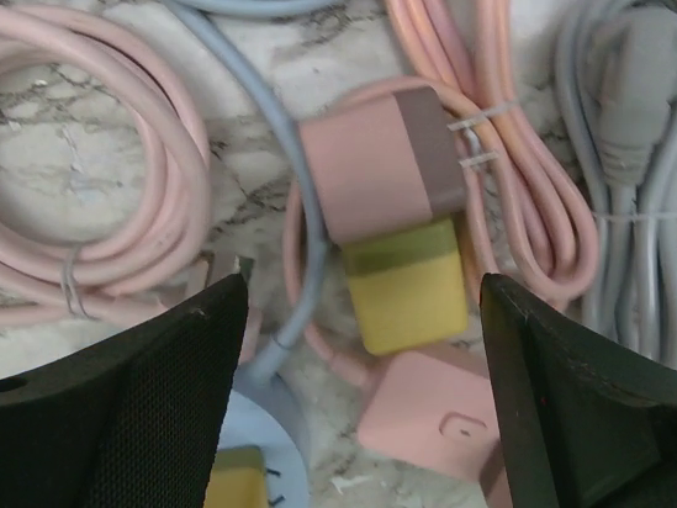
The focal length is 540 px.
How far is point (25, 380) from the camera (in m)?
0.078
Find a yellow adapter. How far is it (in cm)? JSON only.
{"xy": [405, 274], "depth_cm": 18.7}
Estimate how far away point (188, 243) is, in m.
0.176
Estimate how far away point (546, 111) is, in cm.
20.9
